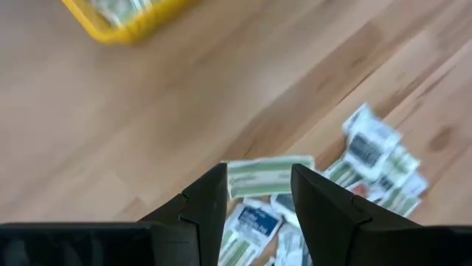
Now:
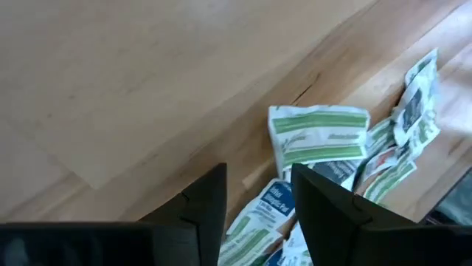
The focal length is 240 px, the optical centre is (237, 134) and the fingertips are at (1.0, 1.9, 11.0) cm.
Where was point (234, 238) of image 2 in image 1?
[224, 245]
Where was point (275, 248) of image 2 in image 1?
[266, 263]
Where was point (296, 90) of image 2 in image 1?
[242, 151]
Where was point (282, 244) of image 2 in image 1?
[273, 261]
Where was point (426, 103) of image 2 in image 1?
[383, 142]
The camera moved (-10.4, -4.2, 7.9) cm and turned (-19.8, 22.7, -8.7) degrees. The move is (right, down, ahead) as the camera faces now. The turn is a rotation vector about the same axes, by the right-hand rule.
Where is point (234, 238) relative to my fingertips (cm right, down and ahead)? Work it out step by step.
Same point in image 1: (224, 245)
Lens distortion: small
With the camera's turn undone = (224, 245) rotated by (19.8, -22.7, 8.7) degrees = (115, 151)
Parallax in x = 115 - 234 = -119 px
Pixels from centre = 115 - 237 = -122 px
Depth = (focal length · move right - pixels from centre · move ahead) / parallax = (240 · (-10.4) - (-122) · 7.9) / (-119) = (-2496 - (-963.8)) / (-119) = -1532.2 / (-119) = 12.9 cm
Right of the camera = (x - centre x) · depth / focal length = (234 - 237) · 12.9 / 240 = -0.2 cm
Down from the camera = (y - centre y) · depth / focal length = (238 - 134) · 12.9 / 240 = 5.6 cm
From the fingertips = (right, down, depth) - fingertips = (-0.2, 5.6, 12.9) - (1.0, 1.9, 11.0) = (-1.2, 3.7, 1.9) cm
Would closing now pinch that exact spot? no
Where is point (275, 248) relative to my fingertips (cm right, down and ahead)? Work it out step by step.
Same point in image 1: (266, 263)
Lens distortion: small
With the camera's turn undone = (266, 263) rotated by (19.8, -22.7, 8.7) degrees = (158, 168)
Parallax in x = 158 - 275 = -117 px
Pixels from centre = 158 - 237 = -79 px
Depth = (focal length · move right - pixels from centre · move ahead) / parallax = (240 · (-10.4) - (-79) · 7.9) / (-117) = (-2496 - (-624.1)) / (-117) = -1871.9 / (-117) = 16.0 cm
Right of the camera = (x - centre x) · depth / focal length = (275 - 237) · 16.0 / 240 = 2.5 cm
Down from the camera = (y - centre y) · depth / focal length = (248 - 134) · 16.0 / 240 = 7.6 cm
From the fingertips = (right, down, depth) - fingertips = (2.5, 7.6, 16.0) - (1.0, 1.9, 11.0) = (1.5, 5.7, 5.0) cm
Would closing now pinch that exact spot? no
